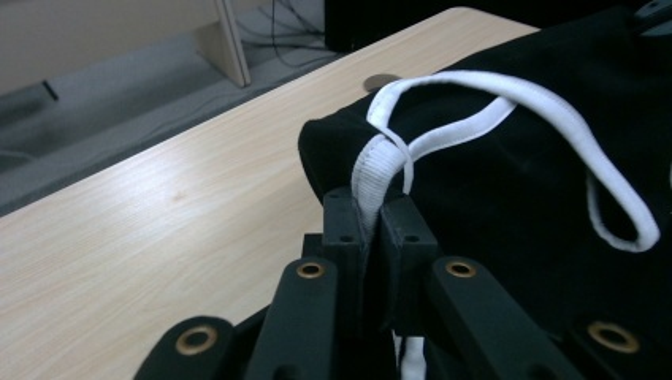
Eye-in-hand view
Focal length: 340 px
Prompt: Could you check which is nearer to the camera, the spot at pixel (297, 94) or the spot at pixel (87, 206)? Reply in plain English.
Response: When the spot at pixel (297, 94) and the spot at pixel (87, 206) are compared by distance to the camera, the closer is the spot at pixel (87, 206).

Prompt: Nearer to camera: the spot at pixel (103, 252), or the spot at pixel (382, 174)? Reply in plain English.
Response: Measured from the camera, the closer of the spot at pixel (103, 252) and the spot at pixel (382, 174) is the spot at pixel (382, 174).

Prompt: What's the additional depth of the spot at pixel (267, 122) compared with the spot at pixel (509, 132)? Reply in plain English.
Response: The range offset of the spot at pixel (267, 122) beyond the spot at pixel (509, 132) is 20 centimetres.

